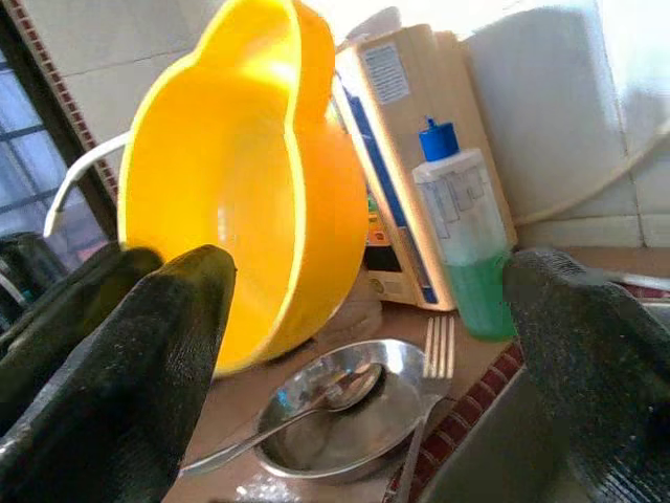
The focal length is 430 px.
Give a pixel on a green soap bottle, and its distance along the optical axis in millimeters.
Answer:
[461,245], 361 millimeters

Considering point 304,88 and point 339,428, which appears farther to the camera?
point 339,428

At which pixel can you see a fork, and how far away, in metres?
(430, 388), 0.309 metres

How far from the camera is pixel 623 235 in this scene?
433 mm

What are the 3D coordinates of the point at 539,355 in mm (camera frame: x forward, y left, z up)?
(83, -41, -22)

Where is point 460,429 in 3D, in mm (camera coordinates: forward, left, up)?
(316, -96, -139)

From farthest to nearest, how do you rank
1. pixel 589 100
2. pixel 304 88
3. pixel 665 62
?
1. pixel 589 100
2. pixel 665 62
3. pixel 304 88

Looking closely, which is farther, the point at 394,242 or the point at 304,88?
the point at 394,242

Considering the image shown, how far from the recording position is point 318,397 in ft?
1.273

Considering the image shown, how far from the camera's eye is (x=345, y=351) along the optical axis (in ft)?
1.367

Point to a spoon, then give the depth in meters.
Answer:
(356, 389), 0.383 meters

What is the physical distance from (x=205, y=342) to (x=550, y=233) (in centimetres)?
49.8

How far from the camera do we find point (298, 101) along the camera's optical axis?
0.123 metres

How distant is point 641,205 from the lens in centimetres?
41.0

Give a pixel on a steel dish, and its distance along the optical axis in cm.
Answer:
[358,431], 35.4 cm

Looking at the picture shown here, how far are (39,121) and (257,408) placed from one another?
2.241 feet

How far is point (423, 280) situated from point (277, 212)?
263 mm

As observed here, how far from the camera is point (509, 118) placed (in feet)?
1.544

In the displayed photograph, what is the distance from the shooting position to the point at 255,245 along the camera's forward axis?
20.2 centimetres

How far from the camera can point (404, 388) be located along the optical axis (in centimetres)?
36.5

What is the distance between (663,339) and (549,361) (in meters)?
0.022
